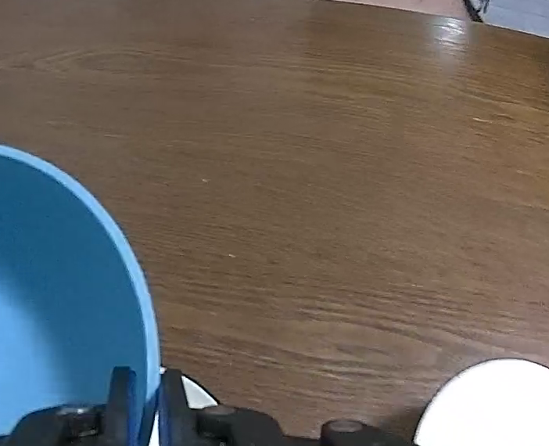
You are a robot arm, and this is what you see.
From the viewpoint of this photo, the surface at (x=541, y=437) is 0.292 m away.
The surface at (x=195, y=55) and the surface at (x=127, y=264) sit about 0.398 m from each other.
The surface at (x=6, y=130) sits 0.452 m from the camera.
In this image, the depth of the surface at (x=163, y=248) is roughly 0.391 m.
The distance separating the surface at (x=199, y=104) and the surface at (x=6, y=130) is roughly 0.167 m.
